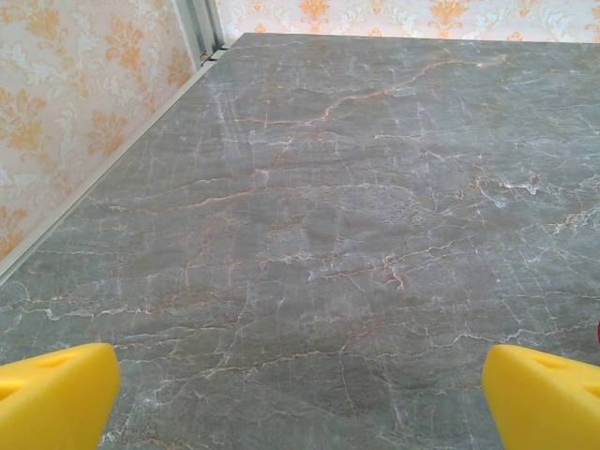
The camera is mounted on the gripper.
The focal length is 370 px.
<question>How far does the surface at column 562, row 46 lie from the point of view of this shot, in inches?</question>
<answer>about 13.5 in</answer>
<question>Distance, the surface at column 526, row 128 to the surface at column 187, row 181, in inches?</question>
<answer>about 10.0 in</answer>
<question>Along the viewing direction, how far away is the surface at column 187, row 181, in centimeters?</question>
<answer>about 27.1 cm</answer>
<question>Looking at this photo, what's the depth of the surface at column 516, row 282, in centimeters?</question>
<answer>about 18.9 cm</answer>
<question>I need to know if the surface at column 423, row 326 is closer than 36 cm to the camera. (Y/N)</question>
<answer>Y</answer>
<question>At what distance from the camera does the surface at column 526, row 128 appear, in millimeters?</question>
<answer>about 270 mm</answer>
